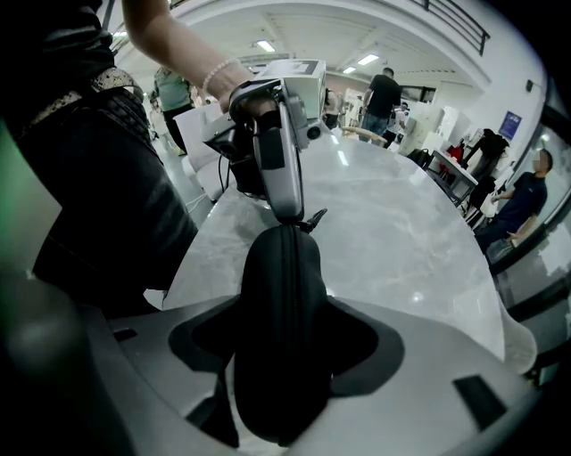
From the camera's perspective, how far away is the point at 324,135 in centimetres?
46.8

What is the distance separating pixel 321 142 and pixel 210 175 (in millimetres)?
847

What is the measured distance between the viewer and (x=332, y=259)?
0.495 feet

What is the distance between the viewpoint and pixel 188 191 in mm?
1420

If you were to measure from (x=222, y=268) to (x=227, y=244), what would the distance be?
0.031m

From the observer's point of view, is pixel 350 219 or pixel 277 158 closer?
pixel 277 158

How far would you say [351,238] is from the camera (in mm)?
169

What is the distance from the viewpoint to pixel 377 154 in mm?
395

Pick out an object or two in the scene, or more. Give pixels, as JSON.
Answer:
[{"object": "glasses case", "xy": [282, 285]}]

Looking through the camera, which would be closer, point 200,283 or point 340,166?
point 200,283

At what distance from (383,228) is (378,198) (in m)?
0.082

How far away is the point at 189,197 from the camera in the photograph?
1.359 m

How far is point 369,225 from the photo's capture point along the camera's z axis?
0.604ft

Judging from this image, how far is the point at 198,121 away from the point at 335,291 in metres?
1.243

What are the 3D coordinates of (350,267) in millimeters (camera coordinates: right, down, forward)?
(75, 42, 145)

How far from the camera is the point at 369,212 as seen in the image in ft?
0.662

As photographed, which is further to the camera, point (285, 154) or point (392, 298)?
point (392, 298)

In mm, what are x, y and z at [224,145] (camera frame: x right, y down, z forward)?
(-67, -95, 126)
